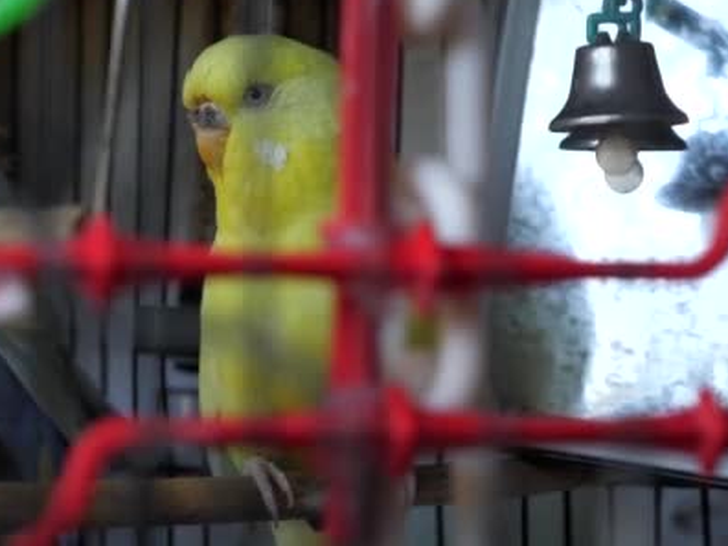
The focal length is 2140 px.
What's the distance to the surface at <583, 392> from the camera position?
62.3 centimetres
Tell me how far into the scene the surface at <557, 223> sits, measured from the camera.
62.8 centimetres
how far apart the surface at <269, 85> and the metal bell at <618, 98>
9.4 centimetres
